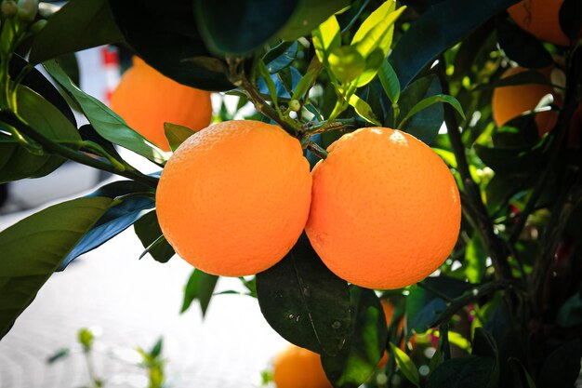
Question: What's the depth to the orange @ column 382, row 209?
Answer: approx. 0.455 m

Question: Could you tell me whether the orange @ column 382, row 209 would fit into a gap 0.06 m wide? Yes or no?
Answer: no

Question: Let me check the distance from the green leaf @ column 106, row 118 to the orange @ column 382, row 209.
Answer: approx. 0.163 m

